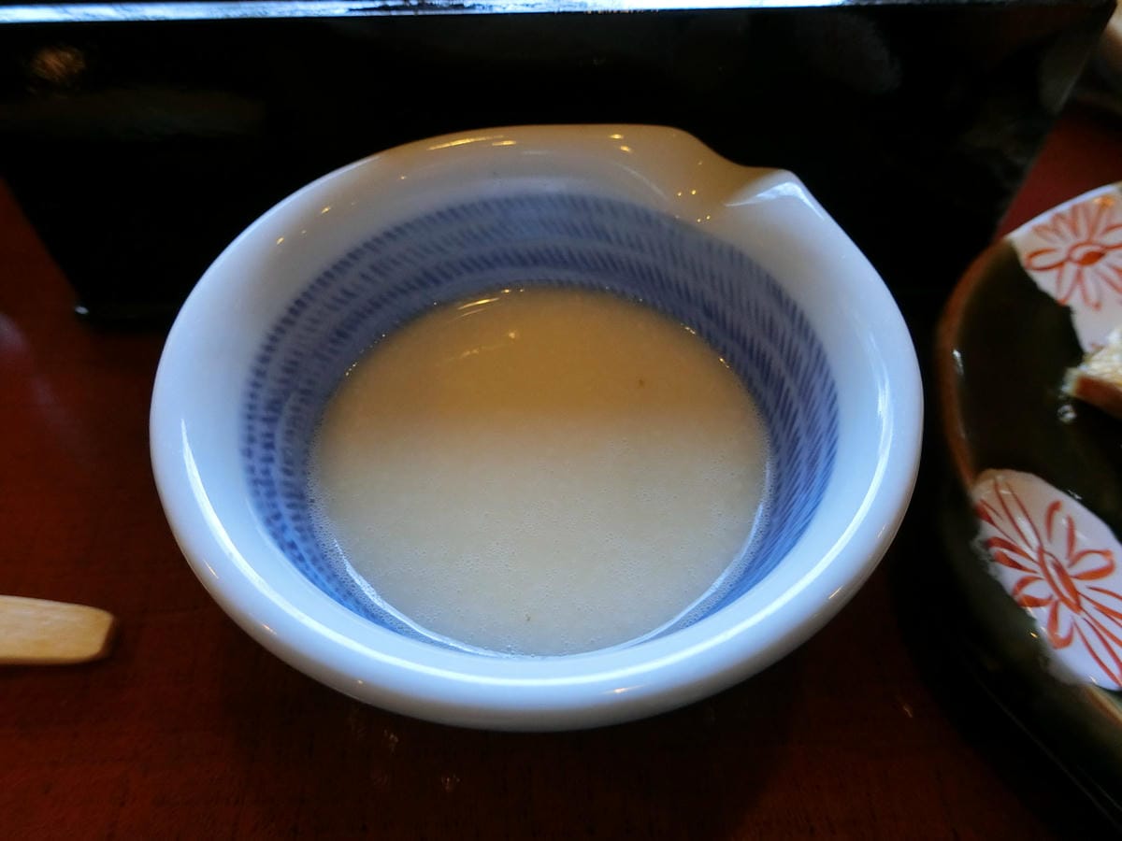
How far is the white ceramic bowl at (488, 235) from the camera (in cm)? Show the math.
Edges: (148, 424), (923, 424)
True span ≈ 15.6 cm
Apparent span = 923 − 148 = 775 px
Focal length ≈ 810 px
Depth = focal length × true span ÷ apparent span = 810 × 15.6 ÷ 775 = 16.3 cm
